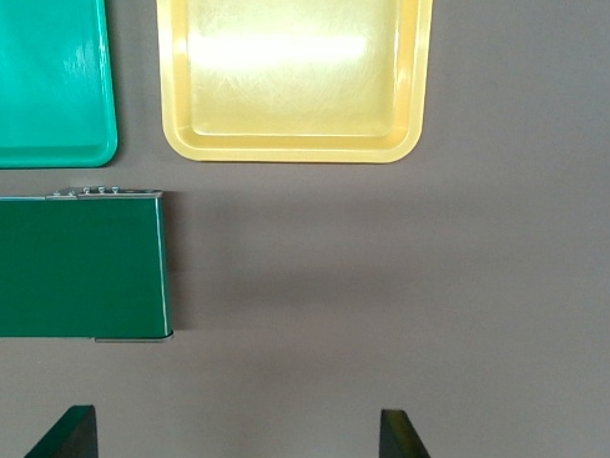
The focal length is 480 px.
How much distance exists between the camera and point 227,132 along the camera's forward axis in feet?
1.710

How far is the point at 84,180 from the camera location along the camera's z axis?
1.725 ft

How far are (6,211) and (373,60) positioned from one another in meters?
0.403

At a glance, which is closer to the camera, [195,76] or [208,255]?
[195,76]

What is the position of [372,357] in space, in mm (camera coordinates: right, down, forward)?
(81, 157, 590)

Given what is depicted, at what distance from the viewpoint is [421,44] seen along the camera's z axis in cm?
48.4

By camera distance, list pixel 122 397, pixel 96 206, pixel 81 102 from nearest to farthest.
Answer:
pixel 96 206
pixel 81 102
pixel 122 397

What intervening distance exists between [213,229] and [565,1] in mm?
431

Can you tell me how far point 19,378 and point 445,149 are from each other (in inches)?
23.00

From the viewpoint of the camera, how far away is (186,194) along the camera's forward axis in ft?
1.751

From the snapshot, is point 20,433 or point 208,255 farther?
point 20,433

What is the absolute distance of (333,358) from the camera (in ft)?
1.930

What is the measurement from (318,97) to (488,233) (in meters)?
0.244

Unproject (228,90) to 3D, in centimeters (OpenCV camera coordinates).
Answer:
(-8.1, -14.6, 51.0)

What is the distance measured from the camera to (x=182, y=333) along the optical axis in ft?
1.880

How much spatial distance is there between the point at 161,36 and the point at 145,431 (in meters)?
0.475

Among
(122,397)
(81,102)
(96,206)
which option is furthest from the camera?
(122,397)

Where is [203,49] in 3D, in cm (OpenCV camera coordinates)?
(-10.5, -18.6, 49.9)

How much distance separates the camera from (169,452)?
2.009ft

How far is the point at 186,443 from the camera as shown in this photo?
24.02 inches

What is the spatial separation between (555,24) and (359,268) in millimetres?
321

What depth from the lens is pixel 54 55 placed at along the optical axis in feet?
1.618

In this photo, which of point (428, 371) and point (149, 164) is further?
point (428, 371)
